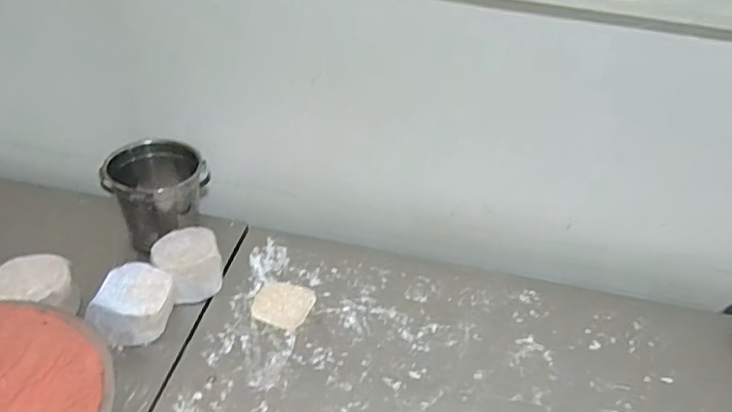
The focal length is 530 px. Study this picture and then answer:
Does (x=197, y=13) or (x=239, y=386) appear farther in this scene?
(x=197, y=13)

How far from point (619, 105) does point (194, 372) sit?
71.2 cm

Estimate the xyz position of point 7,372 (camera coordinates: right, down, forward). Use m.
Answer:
(-0.303, 0.141, 0.445)

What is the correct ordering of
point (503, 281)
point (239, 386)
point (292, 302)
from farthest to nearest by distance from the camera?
point (503, 281) > point (292, 302) > point (239, 386)

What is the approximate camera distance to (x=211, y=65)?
88.9cm

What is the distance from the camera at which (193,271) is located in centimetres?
70.9

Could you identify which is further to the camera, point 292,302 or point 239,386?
point 292,302

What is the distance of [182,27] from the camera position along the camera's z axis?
0.898 m

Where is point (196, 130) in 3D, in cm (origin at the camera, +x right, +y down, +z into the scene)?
(-29.1, -13.0, 90.4)

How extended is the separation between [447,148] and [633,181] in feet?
0.951

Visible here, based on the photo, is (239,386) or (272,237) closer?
(239,386)

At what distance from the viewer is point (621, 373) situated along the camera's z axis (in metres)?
0.726

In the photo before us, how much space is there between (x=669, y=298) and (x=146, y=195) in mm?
843

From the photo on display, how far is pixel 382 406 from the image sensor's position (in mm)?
654

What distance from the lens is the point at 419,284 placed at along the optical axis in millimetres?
818

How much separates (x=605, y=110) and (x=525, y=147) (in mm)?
128

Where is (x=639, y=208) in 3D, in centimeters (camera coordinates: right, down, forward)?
(42.3, 0.3, 81.6)

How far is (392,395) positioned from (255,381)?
174 millimetres

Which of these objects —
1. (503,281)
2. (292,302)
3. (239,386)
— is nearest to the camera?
(239,386)

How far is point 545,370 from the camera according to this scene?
0.720 m

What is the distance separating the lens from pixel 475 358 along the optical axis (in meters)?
0.723

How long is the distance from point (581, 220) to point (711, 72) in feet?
0.902

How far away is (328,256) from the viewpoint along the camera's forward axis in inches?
33.38
